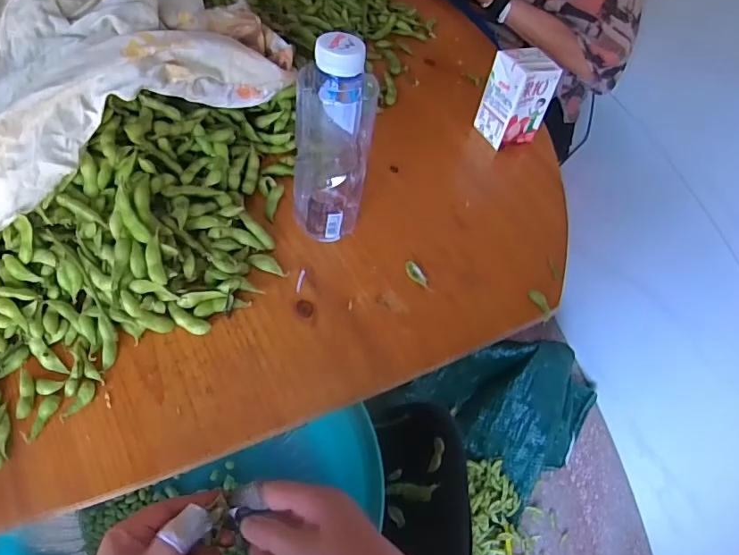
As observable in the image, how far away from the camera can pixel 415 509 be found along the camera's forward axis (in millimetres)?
525

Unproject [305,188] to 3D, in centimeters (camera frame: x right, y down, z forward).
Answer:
(-4.9, -7.1, 43.8)

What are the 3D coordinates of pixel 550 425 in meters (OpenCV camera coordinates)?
(0.455, 0.324, 1.249)

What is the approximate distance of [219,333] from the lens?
408mm

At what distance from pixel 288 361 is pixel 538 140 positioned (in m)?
0.44

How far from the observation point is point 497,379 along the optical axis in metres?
1.23

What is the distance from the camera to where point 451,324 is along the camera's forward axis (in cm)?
45.6

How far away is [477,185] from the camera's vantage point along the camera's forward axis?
57.0 centimetres

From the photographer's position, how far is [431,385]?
1240 mm

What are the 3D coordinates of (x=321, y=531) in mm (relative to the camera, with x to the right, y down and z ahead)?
(-24, 156, 316)

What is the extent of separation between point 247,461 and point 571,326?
1145mm

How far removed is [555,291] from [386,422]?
226 mm

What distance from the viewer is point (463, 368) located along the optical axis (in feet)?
4.16

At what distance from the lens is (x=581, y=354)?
1.49 meters

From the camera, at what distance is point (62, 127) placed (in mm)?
369
